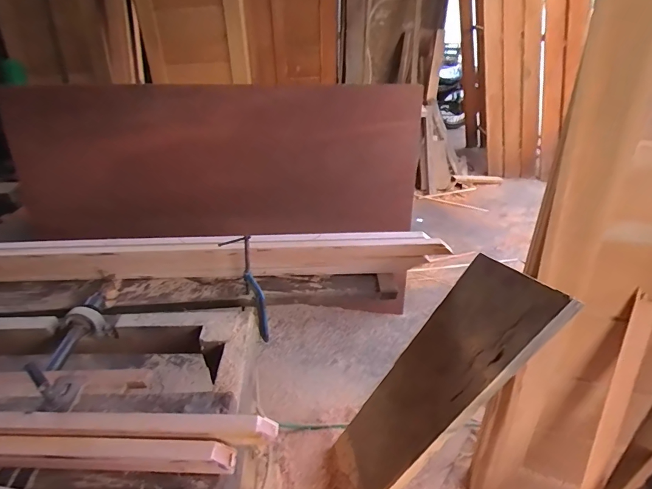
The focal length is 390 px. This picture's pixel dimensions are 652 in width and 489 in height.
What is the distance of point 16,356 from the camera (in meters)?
1.12

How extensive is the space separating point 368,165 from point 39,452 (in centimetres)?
189.1

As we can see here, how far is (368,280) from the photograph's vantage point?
1239 mm

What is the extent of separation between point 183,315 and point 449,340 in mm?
761

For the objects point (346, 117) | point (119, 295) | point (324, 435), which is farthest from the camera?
point (346, 117)

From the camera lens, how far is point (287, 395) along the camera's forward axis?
1701 millimetres

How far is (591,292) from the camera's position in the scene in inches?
38.02

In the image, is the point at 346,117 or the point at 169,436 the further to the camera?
the point at 346,117

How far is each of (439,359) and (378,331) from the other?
2.924ft

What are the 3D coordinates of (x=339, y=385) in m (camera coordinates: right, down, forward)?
(0.057, 0.637, 1.758)

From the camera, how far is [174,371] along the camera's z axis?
183.3cm

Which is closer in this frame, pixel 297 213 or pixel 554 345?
pixel 554 345

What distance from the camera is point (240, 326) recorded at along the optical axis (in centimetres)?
105.7

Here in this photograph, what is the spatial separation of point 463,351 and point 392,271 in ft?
1.07

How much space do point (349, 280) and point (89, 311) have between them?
79.2 centimetres

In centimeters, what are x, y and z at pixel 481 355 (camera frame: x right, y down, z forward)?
(39.2, 28.2, 101.2)

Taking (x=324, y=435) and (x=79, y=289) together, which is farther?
(x=324, y=435)

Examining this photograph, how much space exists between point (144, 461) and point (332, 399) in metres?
1.09

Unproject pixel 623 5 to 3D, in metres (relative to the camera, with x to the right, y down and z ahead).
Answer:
(0.517, -0.419, 0.712)

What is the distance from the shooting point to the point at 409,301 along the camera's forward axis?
2.19 metres

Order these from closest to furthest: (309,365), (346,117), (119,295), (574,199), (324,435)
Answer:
(574,199) < (119,295) < (324,435) < (309,365) < (346,117)

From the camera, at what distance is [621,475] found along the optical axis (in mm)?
1041

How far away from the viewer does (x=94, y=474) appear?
68.3 centimetres
